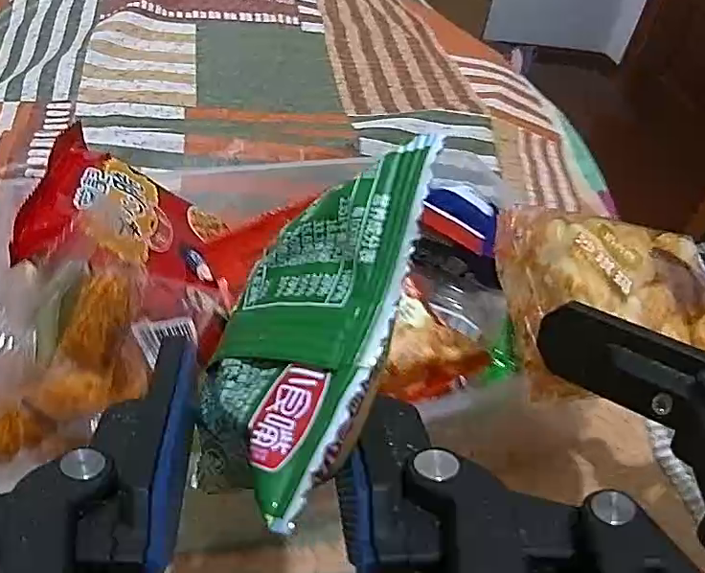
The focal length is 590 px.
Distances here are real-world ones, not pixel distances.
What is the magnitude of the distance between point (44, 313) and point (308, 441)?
91mm

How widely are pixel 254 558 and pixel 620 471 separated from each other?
0.180 metres

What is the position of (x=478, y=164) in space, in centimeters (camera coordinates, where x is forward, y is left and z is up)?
(43.4, -9.7, 9.0)

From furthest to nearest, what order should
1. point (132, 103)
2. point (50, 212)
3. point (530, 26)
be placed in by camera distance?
point (530, 26), point (132, 103), point (50, 212)

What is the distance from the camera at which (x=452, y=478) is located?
0.261 ft

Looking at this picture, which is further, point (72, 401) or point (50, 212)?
point (50, 212)

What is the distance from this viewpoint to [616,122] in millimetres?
1993

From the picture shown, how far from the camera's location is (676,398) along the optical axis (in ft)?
0.352

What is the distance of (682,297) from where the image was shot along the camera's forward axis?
0.515 ft

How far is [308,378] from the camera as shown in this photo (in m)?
0.084

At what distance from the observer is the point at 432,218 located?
0.806 feet

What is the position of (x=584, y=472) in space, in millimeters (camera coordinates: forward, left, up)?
(261, -114, -92)

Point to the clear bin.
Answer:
[262,181]

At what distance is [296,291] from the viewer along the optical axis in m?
0.097

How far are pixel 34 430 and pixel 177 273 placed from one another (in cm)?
10.0

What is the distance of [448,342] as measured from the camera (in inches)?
8.00

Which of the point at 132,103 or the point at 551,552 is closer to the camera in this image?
the point at 551,552

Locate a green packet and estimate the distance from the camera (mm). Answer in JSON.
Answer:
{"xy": [320, 315], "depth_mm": 90}

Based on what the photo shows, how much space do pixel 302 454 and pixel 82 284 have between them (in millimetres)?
94
